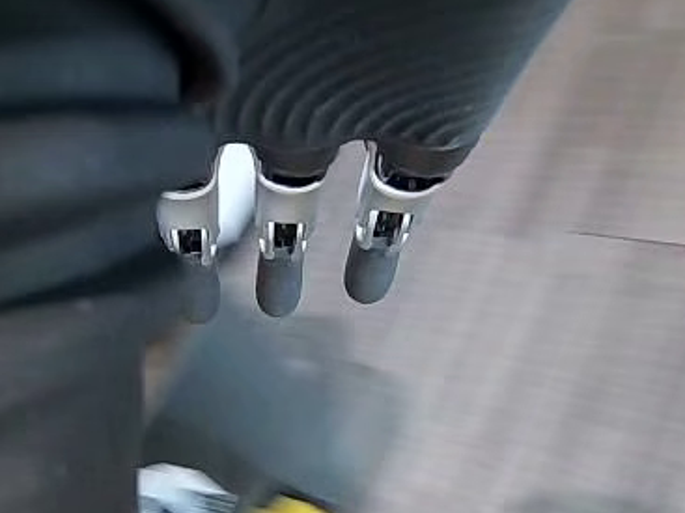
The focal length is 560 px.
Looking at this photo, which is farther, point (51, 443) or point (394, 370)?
point (394, 370)

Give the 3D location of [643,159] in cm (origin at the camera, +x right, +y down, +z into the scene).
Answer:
(31.3, -9.8, 67.9)

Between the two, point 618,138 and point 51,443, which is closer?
point 51,443

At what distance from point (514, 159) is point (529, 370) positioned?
264 mm

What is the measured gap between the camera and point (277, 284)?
172 millimetres

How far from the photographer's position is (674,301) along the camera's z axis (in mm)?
590

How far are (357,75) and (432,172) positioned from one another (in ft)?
0.156

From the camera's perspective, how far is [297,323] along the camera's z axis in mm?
684

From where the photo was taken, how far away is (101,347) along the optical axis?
0.056 meters

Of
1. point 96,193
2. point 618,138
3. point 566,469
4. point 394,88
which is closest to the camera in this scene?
point 96,193

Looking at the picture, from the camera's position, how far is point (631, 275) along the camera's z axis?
614mm

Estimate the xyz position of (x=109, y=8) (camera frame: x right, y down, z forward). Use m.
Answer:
(-0.020, -0.021, 0.049)

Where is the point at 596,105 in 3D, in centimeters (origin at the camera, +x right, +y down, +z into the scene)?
(28.4, -16.8, 73.1)

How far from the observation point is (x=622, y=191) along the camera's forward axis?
0.664m

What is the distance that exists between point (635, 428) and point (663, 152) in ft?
0.999

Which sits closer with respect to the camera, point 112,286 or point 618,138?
point 112,286

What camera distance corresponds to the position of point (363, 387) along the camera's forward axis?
0.620 meters

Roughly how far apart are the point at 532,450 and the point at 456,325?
149 millimetres

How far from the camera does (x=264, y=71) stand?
6.9 centimetres

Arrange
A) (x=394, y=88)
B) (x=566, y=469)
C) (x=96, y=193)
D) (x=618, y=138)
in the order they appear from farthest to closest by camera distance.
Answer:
1. (x=618, y=138)
2. (x=566, y=469)
3. (x=394, y=88)
4. (x=96, y=193)

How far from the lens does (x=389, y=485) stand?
555 mm

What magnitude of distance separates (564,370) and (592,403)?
4.0 cm
